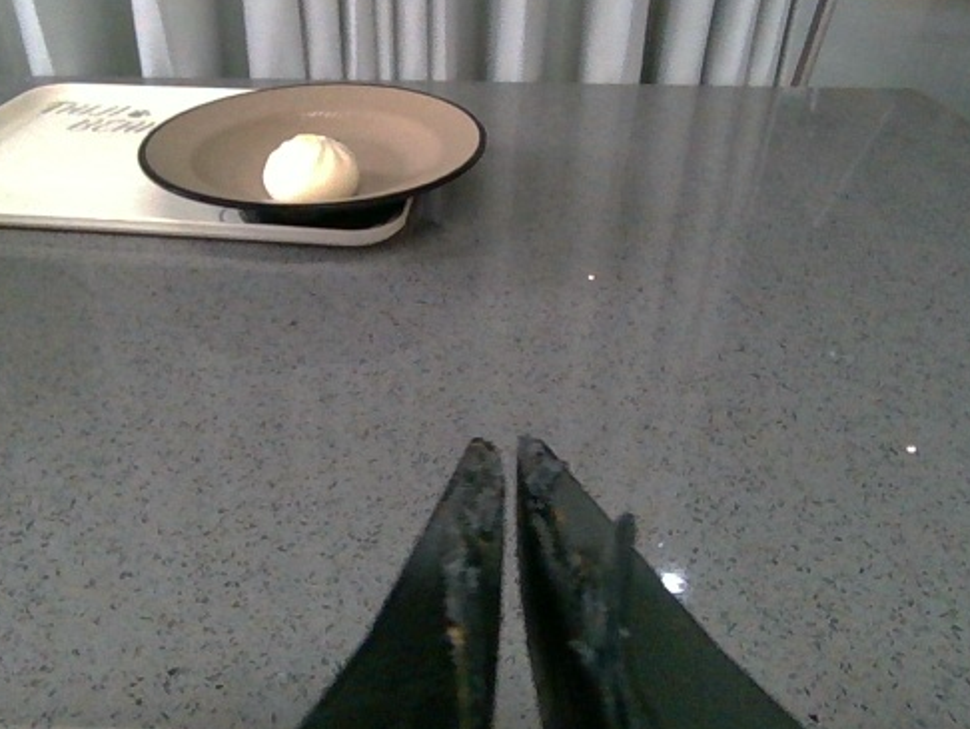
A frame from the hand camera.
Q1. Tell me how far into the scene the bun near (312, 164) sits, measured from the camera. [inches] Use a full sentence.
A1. The bun near (312, 164) has a depth from the camera of 18.4 in.

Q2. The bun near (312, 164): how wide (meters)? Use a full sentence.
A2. The true width of the bun near (312, 164) is 0.056 m.

